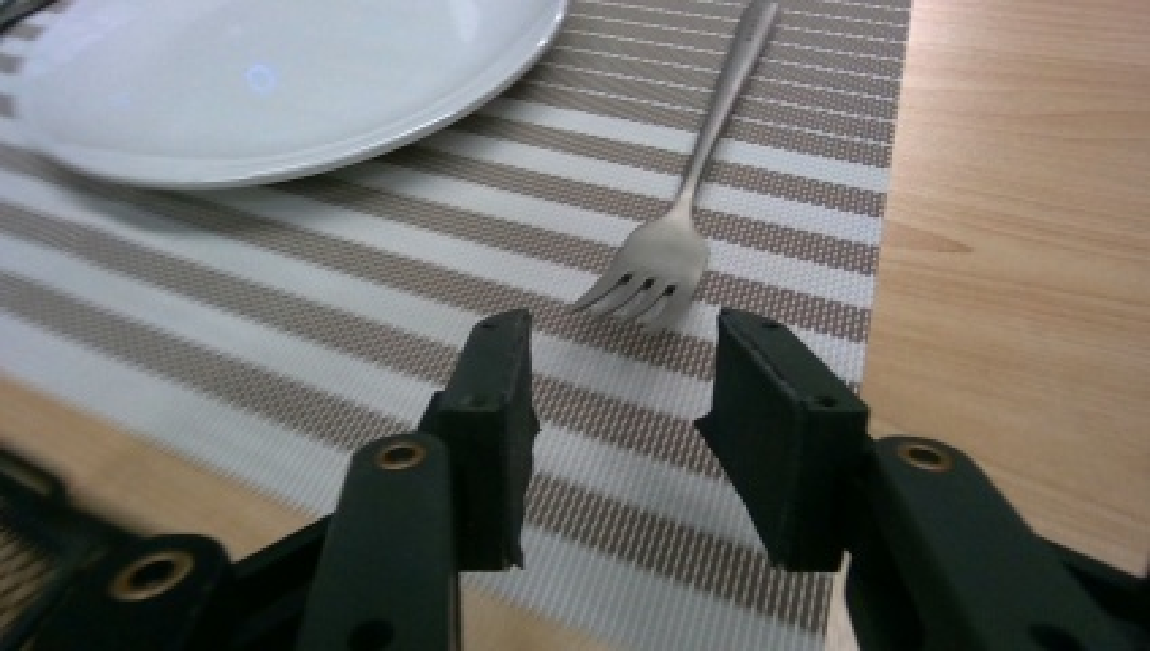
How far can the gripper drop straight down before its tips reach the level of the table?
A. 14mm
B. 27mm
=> B. 27mm
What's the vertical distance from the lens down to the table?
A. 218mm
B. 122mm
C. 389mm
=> B. 122mm
